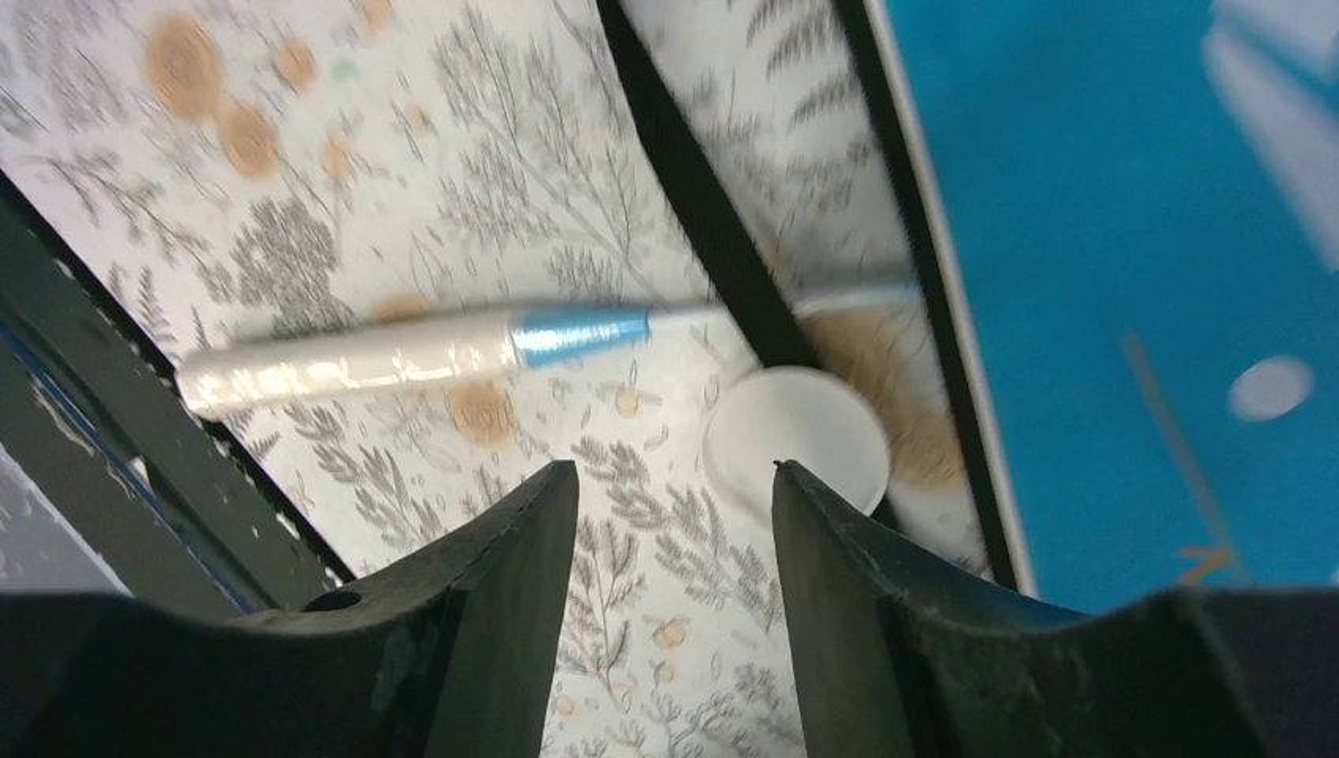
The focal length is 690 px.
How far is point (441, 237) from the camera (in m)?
0.265
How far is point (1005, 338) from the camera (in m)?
0.182
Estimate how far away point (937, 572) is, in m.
0.085
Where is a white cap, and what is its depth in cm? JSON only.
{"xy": [788, 417], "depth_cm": 23.8}
